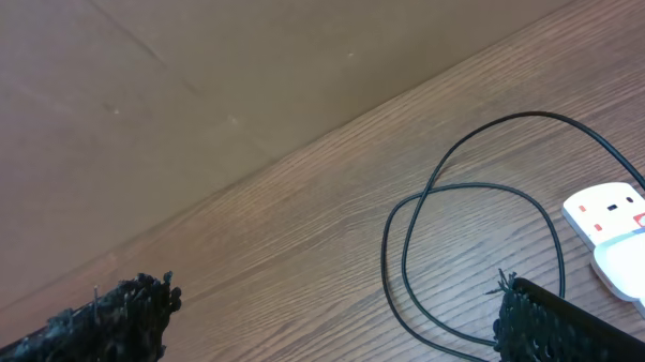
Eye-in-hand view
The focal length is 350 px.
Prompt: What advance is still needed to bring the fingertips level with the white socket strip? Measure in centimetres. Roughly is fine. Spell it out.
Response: twenty-two centimetres

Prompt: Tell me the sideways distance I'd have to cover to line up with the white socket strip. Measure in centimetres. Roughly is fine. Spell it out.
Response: twenty-six centimetres to the right

